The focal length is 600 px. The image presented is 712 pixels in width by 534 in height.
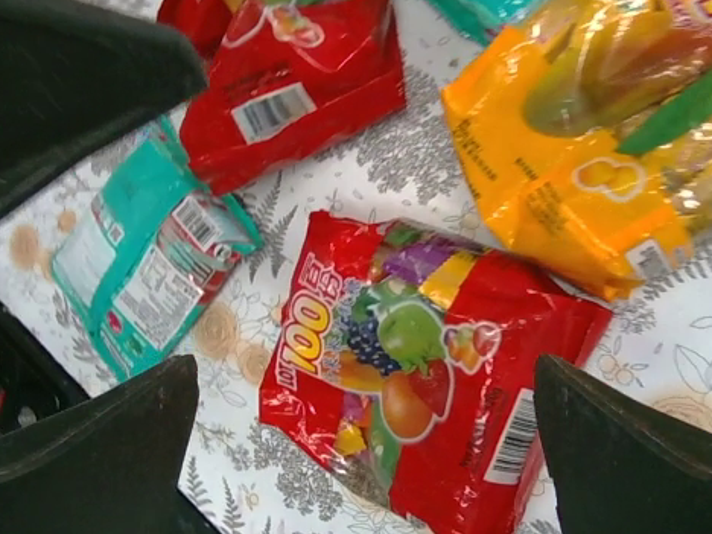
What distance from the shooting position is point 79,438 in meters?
0.09

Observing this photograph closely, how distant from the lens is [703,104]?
0.23 meters

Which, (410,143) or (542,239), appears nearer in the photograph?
(542,239)

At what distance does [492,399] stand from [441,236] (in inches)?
3.46

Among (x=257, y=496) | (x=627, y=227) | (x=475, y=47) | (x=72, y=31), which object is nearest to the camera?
(x=72, y=31)

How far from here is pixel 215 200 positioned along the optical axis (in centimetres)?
40.0

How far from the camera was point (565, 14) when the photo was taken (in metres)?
0.27

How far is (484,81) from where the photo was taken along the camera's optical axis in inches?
10.82

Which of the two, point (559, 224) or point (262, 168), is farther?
point (262, 168)

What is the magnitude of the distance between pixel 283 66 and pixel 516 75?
12.4cm

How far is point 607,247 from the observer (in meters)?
0.25

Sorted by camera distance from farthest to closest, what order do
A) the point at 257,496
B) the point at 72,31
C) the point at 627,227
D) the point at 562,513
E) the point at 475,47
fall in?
the point at 257,496, the point at 475,47, the point at 627,227, the point at 562,513, the point at 72,31

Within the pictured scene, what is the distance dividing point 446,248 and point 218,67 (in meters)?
0.16

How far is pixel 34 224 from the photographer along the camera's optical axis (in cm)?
50.7

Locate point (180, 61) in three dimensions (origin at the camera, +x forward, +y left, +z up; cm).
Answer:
(11.2, 3.2, 3.8)

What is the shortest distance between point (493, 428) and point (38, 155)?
0.22 m

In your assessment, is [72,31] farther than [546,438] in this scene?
No

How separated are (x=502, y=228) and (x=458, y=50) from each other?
122 millimetres

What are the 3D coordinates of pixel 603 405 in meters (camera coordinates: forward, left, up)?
(0.104, -0.044, -0.025)

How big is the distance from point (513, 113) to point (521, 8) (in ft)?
0.24

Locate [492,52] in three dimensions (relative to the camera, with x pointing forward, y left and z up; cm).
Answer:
(27.5, -6.2, 9.8)

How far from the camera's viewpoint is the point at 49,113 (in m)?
0.11

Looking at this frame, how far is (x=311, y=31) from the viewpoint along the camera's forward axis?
0.32 m
